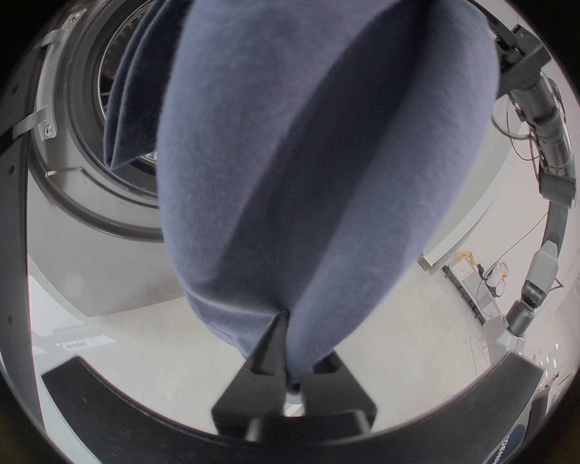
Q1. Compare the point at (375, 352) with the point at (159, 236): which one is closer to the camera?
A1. point at (159, 236)

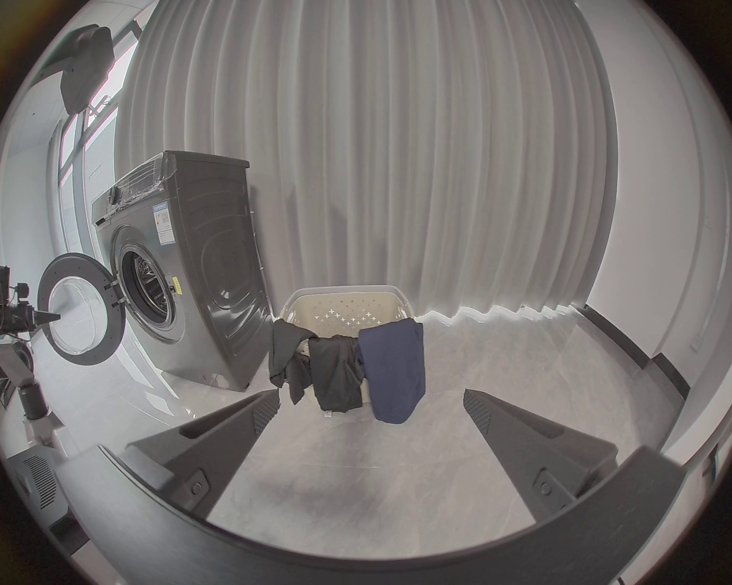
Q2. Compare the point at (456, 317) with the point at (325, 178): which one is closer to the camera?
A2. point at (325, 178)

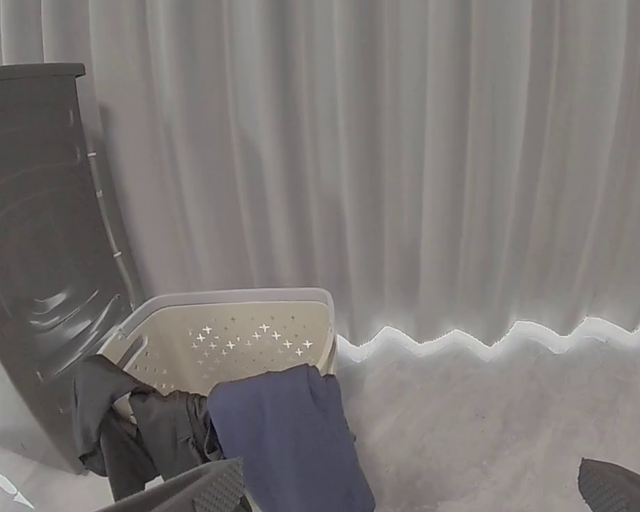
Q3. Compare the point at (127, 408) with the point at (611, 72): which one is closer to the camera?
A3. point at (127, 408)

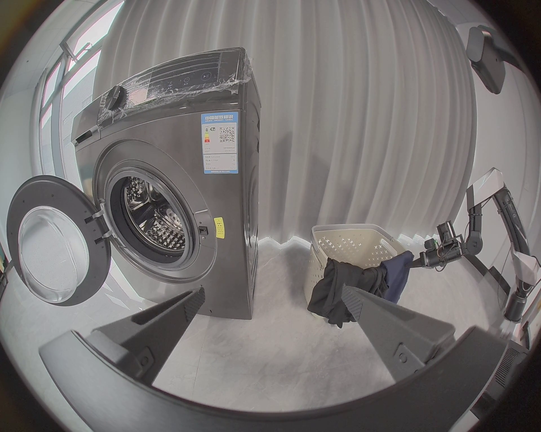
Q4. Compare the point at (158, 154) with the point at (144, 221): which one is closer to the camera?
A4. point at (158, 154)

